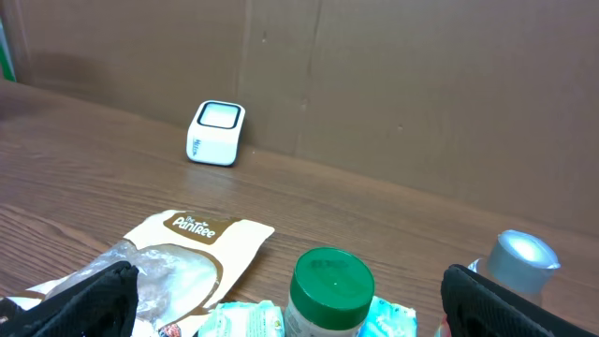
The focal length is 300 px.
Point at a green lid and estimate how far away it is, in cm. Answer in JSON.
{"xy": [331, 293], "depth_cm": 22.4}
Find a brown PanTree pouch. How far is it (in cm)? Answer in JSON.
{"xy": [190, 251], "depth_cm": 30.8}
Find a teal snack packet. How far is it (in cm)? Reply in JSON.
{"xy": [391, 322], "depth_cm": 27.5}
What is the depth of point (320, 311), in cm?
21.7
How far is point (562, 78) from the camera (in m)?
0.471
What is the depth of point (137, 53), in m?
0.686
